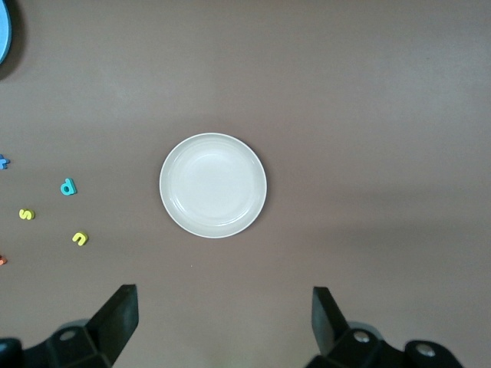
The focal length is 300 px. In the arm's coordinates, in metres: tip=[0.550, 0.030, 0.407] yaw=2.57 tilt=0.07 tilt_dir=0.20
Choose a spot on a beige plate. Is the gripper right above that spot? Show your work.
Beige plate: at (212, 186)
Going straight down, the gripper lands at: (250, 182)
Gap right in the picture ~ -0.071 m
Gap up in the picture ~ -0.009 m
Picture right, in the arm's axes = (cos(yaw), sin(yaw)) = (cos(2.57), sin(2.57)) = (-0.841, 0.541)
Picture up, in the arm's axes = (-sin(yaw), cos(yaw)) = (-0.541, -0.841)
Move = gap right * picture right + gap up * picture up = -0.071 * (-0.841, 0.541) + (-0.009) * (-0.541, -0.841) = (0.065, -0.031) m
New position = tip + move = (0.550, 0.030) + (0.065, -0.031) = (0.615, -0.001) m
Distance to move = sqrt(0.065**2 + (-0.031)**2) = 0.072 m
Lined up (within 0.02 m)? 0.072 >= 0.02, so no
